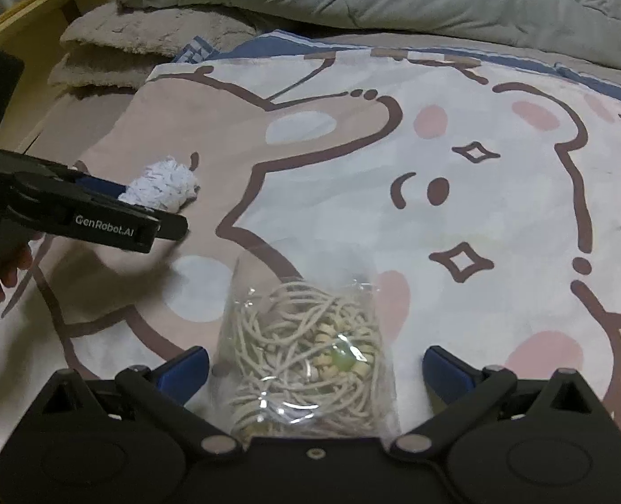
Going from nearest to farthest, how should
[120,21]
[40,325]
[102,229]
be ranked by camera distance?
[102,229], [40,325], [120,21]

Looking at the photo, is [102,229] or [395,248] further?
[395,248]

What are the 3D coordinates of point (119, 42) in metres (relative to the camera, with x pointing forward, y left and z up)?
(0.416, 0.328, 0.363)

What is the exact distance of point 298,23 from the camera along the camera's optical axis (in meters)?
0.487

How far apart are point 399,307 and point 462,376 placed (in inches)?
2.87

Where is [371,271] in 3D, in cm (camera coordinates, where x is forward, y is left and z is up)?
(18.4, -3.4, -1.1)

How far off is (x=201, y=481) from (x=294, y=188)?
21.4cm

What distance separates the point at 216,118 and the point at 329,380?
309 mm

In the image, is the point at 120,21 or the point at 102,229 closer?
the point at 102,229

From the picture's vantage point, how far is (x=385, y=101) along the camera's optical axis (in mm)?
274

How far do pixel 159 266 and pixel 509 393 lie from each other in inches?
8.88

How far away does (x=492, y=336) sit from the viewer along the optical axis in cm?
14.5

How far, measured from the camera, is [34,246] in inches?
10.23

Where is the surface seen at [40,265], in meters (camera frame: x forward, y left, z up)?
(0.250, 0.269, -0.010)

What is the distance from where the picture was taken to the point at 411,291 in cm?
17.1

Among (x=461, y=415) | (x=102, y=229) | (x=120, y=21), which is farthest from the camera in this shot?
(x=120, y=21)

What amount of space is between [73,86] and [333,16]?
0.578 metres

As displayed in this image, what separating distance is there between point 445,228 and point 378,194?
5.1cm

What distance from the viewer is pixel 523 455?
0.140 feet

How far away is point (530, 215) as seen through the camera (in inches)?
7.06

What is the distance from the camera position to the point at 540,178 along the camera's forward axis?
0.636 ft

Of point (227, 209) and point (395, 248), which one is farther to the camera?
point (227, 209)

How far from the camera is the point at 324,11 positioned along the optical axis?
42.2 cm
